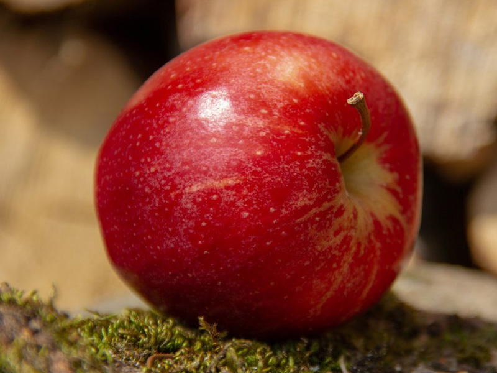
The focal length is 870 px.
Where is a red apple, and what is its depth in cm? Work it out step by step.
Pixel: (260, 186)
Opposite edges: (99, 201), (419, 171)
Apparent size = sqrt((419 - 99)^2 + (201 - 171)^2) = 321 px
Physical size: about 7.4 cm
Depth = focal length * physical size / apparent size = 870 * 7.4 / 321 = 20.1 cm
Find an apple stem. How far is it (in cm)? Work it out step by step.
Pixel: (364, 122)
Opposite edges: (345, 160), (363, 94)
Apparent size = sqrt((363 - 345)^2 + (160 - 94)^2) = 68 px
Physical size: about 1.6 cm
Depth = focal length * physical size / apparent size = 870 * 1.6 / 68 = 20.5 cm
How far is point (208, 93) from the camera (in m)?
0.198
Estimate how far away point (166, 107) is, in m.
0.201
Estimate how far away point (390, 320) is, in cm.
24.6
